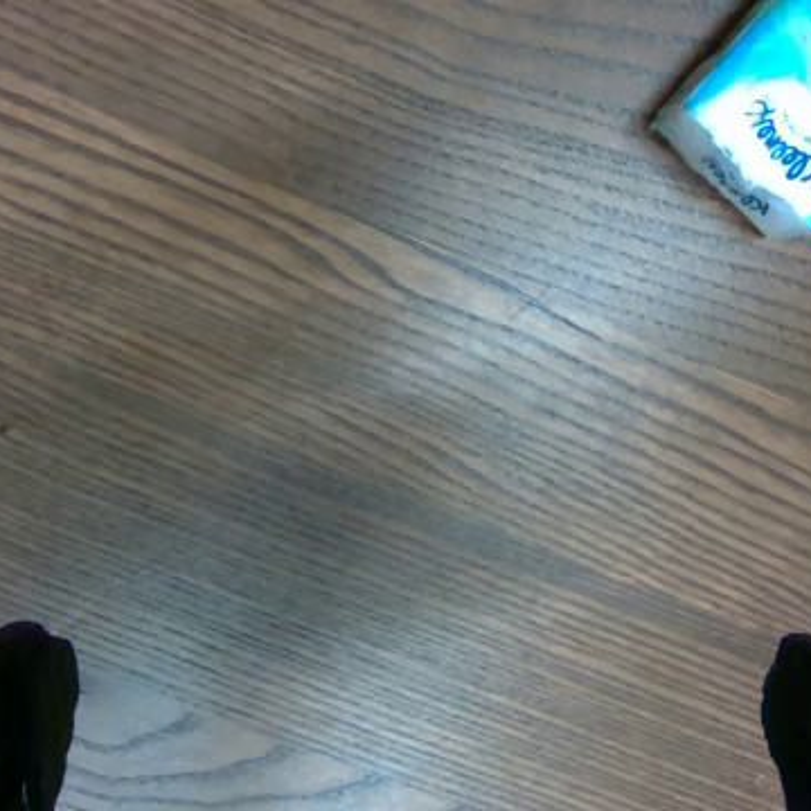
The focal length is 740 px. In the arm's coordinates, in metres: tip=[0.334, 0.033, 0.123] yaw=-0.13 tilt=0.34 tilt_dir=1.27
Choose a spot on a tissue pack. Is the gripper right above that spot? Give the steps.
Tissue pack: at (803, 102)
Spot straight below the gripper: (382, 467)
Error right in the image ≈ 0.107 m
Error up in the image ≈ 0.102 m
Image right, in the arm's axes = (cos(yaw), sin(yaw)) = (cos(-0.13), sin(-0.13)) = (0.992, -0.130)
Image up, in the arm's axes = (-sin(yaw), cos(yaw)) = (0.130, 0.992)
Move = error right × image right + error up × image up = 0.107 × (0.992, -0.130) + 0.102 × (0.130, 0.992) = (0.119, 0.087) m
Goal = tip + move = (0.334, 0.033) + (0.119, 0.087) = (0.453, 0.120) m
Distance to move = √(0.119² + 0.087²) = 0.147 m
Lined up (within 0.02 m)? 0.147 ≥ 0.02, so no
